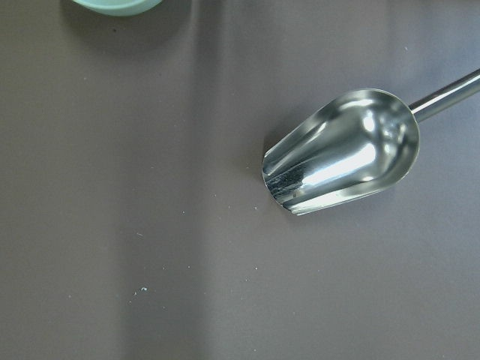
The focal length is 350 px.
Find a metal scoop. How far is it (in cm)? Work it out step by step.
Location: (355, 148)
Opposite edges: (360, 90), (391, 184)
Size in the image = √((391 - 360)² + (184 - 90)²) = 99 px
Real size ≈ 9.4 cm
Depth = focal length × real size / size in the image = 350 × 9.4 / 99 = 33.2 cm
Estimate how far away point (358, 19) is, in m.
0.35
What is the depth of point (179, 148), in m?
0.36
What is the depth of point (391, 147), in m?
0.33
